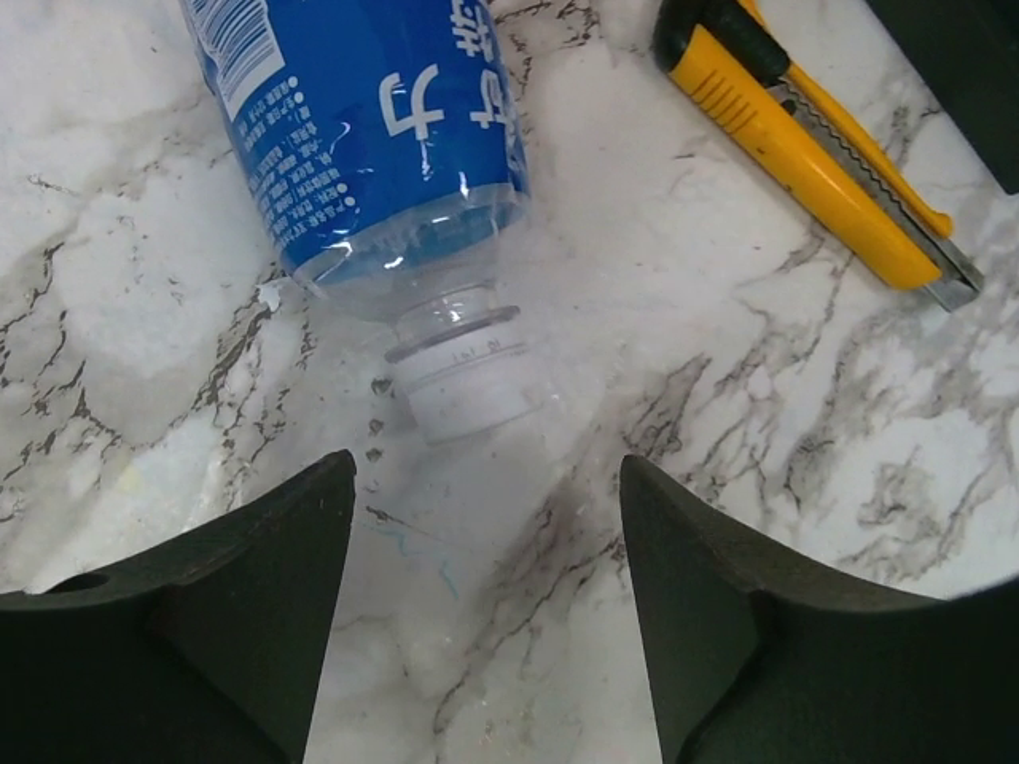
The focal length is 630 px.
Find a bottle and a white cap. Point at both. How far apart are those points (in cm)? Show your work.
Bottle: at (370, 112), depth ≈ 11.3 cm
White cap: at (468, 382), depth ≈ 13.3 cm
Gap in the image plane ≈ 5.2 cm
Depth gap = 13.3 - 11.3 = 2.0 cm
Straight-line distance = √(gap in the image plane² + depth gap²) = √(5.2² + 2.0²) = 5.6 cm
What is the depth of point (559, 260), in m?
0.187
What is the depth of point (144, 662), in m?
0.064
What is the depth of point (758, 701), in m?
0.067
